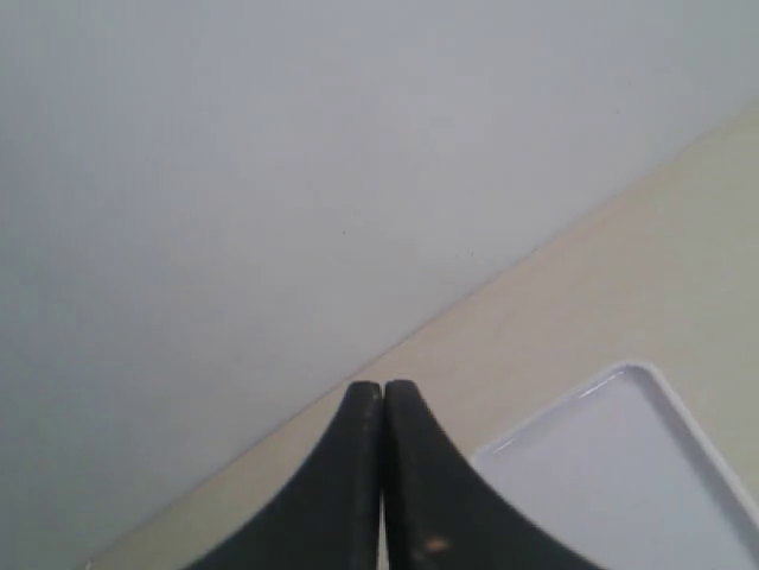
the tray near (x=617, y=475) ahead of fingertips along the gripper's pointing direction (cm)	23
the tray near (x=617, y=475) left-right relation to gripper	right
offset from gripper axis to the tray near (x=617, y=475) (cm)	right 17 and down 21
